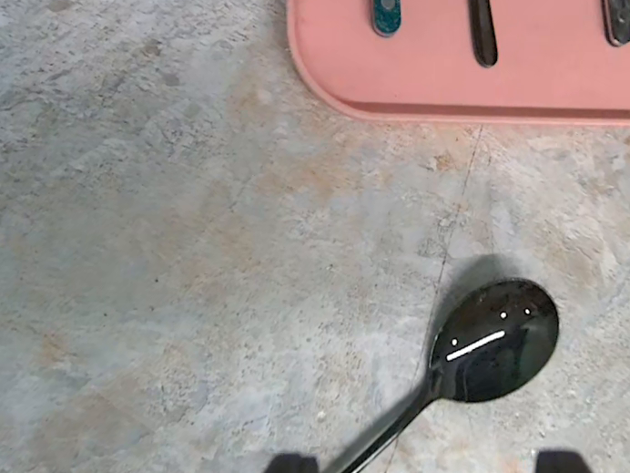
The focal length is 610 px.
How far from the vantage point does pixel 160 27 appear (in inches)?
9.34

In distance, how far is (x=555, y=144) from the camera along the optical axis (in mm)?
255

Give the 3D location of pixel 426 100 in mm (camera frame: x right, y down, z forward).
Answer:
(47, -53, 247)

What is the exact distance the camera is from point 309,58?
24.2cm

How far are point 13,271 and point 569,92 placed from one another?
0.734ft

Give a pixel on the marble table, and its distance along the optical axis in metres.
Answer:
[35, 241], 0.229 metres

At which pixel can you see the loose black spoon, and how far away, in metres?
[493, 345], 0.233 metres

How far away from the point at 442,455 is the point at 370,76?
0.460 feet

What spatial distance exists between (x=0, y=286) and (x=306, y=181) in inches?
4.10

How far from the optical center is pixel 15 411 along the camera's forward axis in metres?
0.227

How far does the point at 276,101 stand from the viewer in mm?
241

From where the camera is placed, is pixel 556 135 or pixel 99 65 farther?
pixel 556 135

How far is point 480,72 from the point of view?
25.0 centimetres

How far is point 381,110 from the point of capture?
0.244 metres

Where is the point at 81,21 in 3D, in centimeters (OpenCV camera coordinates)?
(-8.4, -7.5, 23.4)

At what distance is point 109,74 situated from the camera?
9.22 inches

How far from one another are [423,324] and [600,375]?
0.080m

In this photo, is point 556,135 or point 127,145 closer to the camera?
point 127,145
